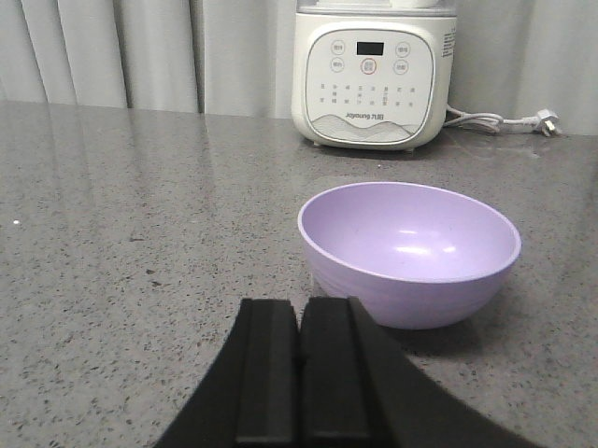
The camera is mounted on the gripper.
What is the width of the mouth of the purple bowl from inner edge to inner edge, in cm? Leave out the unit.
12.6
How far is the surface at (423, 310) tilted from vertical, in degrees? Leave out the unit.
22
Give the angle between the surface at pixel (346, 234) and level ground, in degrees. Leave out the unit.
58
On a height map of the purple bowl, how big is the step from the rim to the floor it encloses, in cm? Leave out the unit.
4.7
